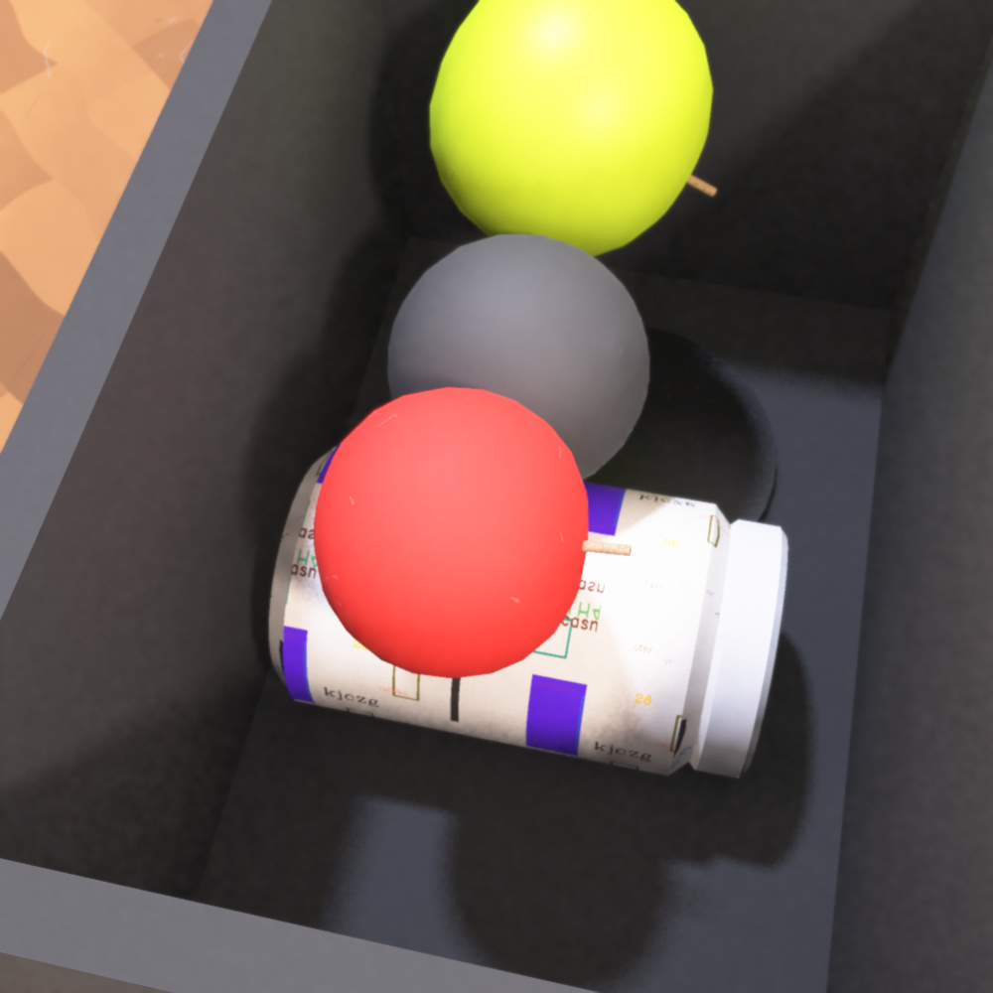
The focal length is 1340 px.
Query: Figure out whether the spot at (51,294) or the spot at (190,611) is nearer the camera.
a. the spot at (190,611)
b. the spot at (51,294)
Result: a
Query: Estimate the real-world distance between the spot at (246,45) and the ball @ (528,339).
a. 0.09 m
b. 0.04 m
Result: a
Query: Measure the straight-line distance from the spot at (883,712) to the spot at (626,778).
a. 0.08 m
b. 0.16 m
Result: a
